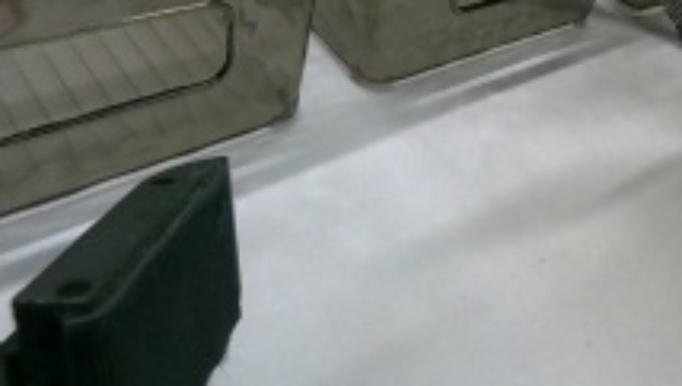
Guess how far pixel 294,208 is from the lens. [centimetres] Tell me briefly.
Maybe 23.8 cm.

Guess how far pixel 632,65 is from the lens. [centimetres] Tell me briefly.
Maybe 32.9 cm.

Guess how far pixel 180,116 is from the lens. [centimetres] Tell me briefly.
Maybe 22.9 cm.

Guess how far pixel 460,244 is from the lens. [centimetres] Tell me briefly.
Maybe 23.8 cm.

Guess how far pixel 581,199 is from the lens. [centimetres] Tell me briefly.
Maybe 26.1 cm.

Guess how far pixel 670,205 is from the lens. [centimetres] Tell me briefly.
Maybe 26.6 cm.

